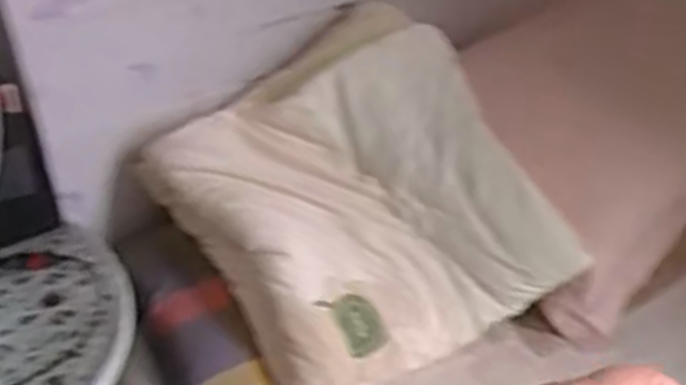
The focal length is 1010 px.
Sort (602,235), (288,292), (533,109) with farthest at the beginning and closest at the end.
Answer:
1. (533,109)
2. (602,235)
3. (288,292)

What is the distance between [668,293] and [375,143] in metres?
0.450

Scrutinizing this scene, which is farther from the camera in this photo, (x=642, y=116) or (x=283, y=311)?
(x=642, y=116)

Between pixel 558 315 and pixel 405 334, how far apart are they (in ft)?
0.723

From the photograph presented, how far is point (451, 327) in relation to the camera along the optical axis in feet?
4.250

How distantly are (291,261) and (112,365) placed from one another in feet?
0.775

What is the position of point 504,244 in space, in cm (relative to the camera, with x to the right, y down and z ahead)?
(20.8, 6.6, 129.8)

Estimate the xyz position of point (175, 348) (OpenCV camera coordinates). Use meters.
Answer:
(-0.213, 0.199, 1.296)

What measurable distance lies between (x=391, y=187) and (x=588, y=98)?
0.416 m

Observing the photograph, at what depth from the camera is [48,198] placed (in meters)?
1.338

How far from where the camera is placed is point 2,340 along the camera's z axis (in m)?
1.167

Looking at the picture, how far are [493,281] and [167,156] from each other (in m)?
0.461

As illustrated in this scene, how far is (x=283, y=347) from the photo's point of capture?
1.257m

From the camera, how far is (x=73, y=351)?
3.776 feet

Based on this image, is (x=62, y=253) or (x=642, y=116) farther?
(x=642, y=116)

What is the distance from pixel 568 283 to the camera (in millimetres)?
1338

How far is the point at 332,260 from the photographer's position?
4.072 ft

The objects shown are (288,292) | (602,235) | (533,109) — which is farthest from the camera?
(533,109)

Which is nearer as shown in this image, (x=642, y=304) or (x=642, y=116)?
(x=642, y=304)

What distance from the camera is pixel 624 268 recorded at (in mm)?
1337

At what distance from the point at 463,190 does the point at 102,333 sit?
0.486 meters

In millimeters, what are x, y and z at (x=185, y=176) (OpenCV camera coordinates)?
(-207, -21, 1329)

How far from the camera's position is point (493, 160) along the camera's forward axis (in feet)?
4.356
